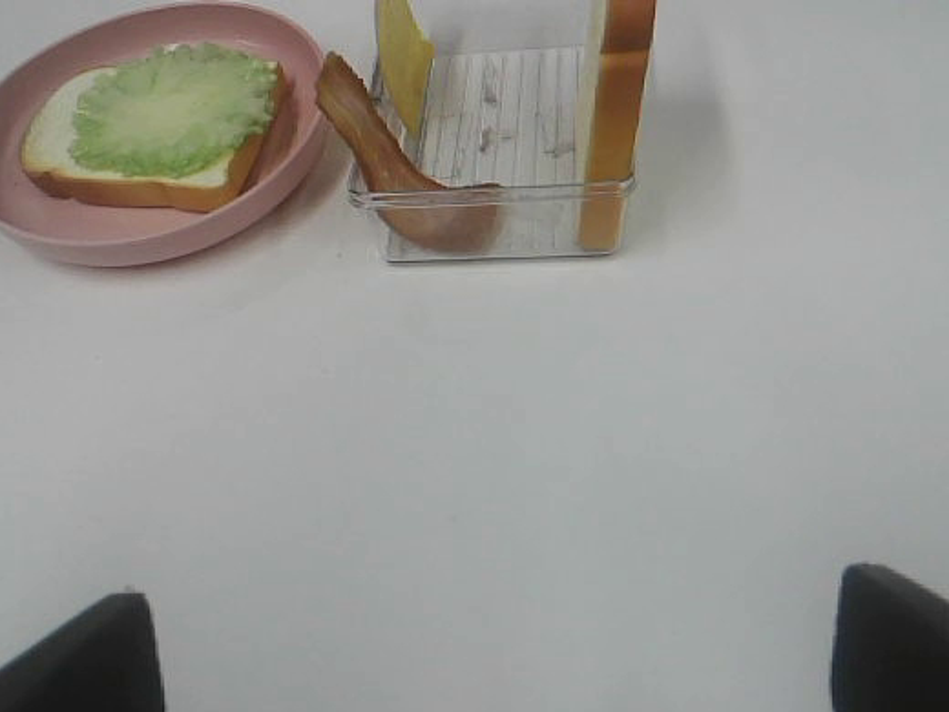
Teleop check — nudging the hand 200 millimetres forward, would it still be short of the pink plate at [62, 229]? Yes.
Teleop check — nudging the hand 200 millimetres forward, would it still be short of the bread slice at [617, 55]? Yes.
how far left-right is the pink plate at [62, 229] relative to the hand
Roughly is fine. Left: 21 centimetres.
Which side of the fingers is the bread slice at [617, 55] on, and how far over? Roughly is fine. Right: 6 centimetres.
